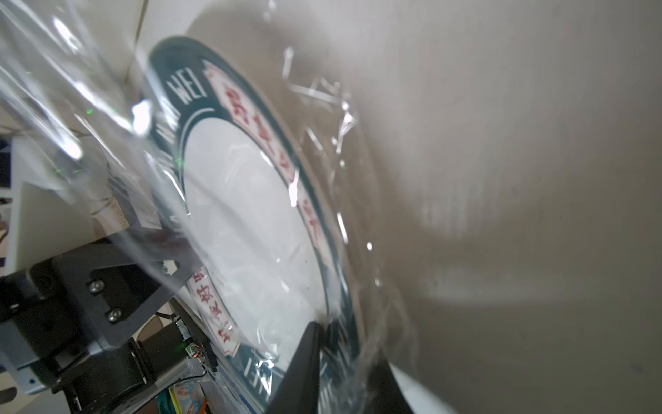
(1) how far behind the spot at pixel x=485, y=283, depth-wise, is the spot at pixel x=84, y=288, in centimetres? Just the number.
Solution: 10.2
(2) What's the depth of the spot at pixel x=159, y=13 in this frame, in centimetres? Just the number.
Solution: 9.4
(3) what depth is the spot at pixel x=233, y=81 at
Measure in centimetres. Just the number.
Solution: 7.4
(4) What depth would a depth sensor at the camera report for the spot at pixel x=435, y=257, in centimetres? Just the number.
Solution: 6.3
